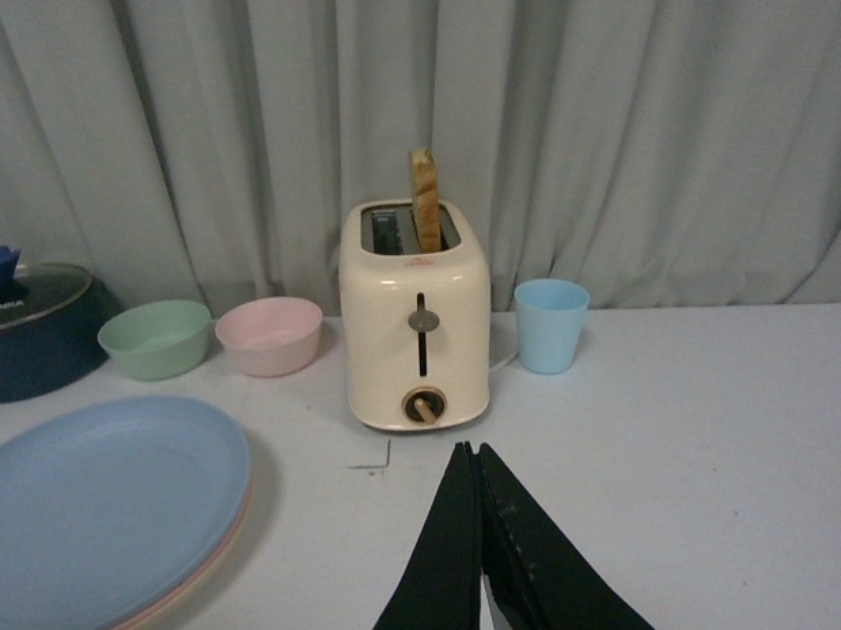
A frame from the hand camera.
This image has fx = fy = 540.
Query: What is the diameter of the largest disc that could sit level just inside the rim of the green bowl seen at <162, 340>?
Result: ~4.2 in
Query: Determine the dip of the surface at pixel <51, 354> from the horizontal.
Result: ~84°
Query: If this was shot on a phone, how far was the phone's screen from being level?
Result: ~63°
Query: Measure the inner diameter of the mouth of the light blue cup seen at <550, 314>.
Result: ~3.0 in
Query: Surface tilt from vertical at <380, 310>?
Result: ~6°
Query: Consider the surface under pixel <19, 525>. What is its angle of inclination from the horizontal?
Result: ~2°
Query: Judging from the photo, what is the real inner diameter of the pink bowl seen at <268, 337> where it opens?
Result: ~4.3 in
